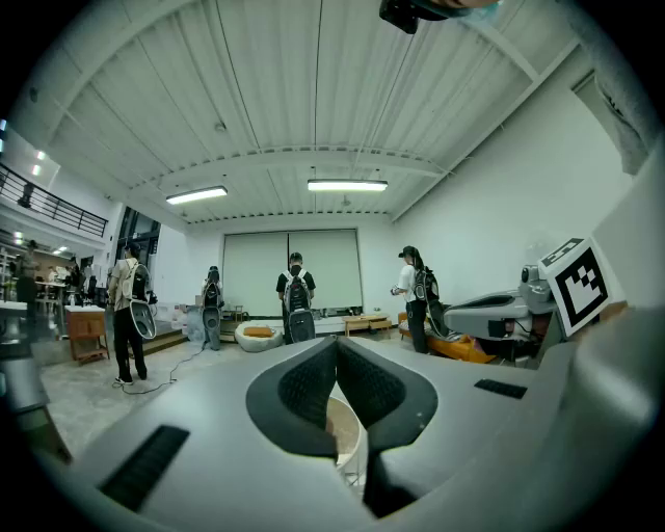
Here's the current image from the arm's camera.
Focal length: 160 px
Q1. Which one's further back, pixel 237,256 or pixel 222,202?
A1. pixel 237,256

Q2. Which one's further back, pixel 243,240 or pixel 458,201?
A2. pixel 243,240

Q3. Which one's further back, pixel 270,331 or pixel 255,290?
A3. pixel 255,290

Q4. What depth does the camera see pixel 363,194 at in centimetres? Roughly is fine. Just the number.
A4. 322

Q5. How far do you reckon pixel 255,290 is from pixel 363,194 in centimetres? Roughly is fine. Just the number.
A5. 357

